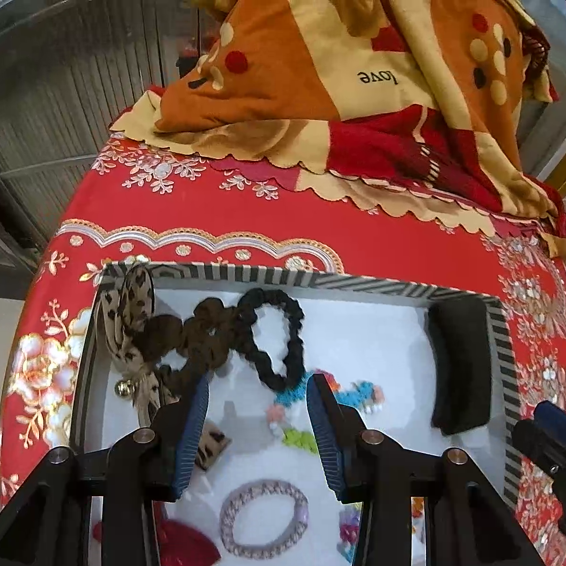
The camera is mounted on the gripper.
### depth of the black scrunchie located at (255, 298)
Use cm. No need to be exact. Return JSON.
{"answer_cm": 20}

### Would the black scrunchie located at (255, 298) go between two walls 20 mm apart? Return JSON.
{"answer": false}

